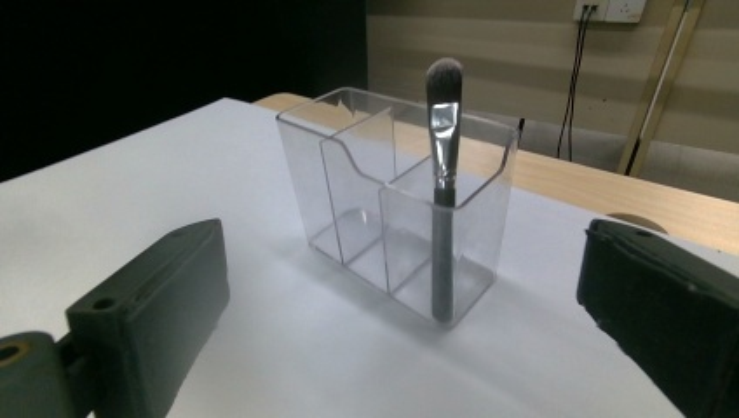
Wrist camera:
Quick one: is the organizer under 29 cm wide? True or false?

true

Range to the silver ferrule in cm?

20.1 cm

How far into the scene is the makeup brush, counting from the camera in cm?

19.7 cm

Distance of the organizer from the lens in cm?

22.0 cm

